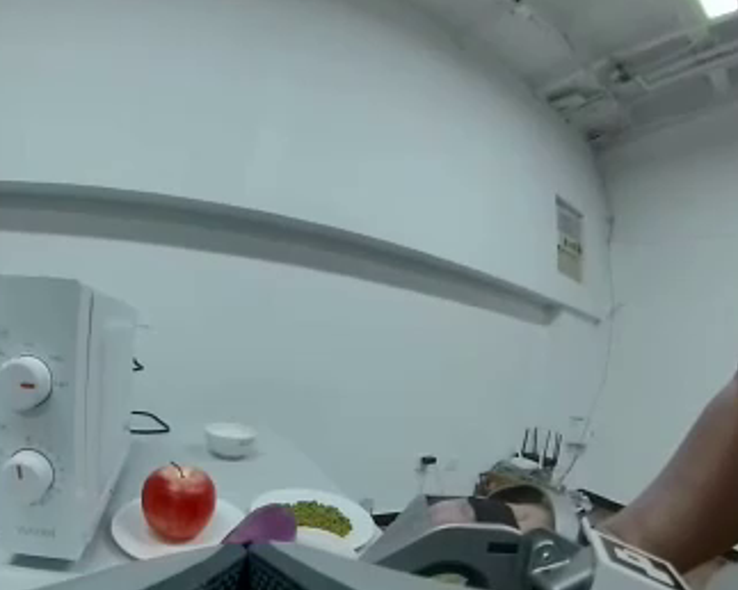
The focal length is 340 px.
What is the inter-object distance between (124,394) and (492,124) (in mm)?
2451

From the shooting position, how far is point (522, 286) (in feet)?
7.21

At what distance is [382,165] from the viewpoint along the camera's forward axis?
167.9 cm

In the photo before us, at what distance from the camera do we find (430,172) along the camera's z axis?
1844 millimetres

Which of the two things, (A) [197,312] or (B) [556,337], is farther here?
(B) [556,337]

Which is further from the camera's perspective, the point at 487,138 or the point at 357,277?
the point at 487,138

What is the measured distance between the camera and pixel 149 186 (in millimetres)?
1099

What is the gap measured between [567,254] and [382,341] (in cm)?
165.3

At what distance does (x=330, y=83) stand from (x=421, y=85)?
0.58 meters

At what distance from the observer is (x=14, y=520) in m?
0.14

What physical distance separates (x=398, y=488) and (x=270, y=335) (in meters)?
1.15

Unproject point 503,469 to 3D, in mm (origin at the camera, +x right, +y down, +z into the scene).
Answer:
(940, 1081, 2136)

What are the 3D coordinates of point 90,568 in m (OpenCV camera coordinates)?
(-0.229, 0.235, 0.171)

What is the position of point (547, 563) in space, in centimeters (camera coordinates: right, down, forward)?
(10.1, 12.6, 14.4)

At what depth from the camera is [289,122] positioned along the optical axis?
144.0cm

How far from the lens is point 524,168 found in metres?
2.33

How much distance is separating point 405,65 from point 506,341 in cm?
170.8

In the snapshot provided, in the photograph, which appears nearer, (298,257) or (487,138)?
(298,257)

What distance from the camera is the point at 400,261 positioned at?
1874 mm

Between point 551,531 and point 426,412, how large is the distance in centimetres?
183.9

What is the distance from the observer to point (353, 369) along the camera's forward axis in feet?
5.45

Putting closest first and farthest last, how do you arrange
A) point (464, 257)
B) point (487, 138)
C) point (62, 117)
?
point (62, 117), point (464, 257), point (487, 138)

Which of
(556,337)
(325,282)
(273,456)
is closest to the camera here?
(273,456)
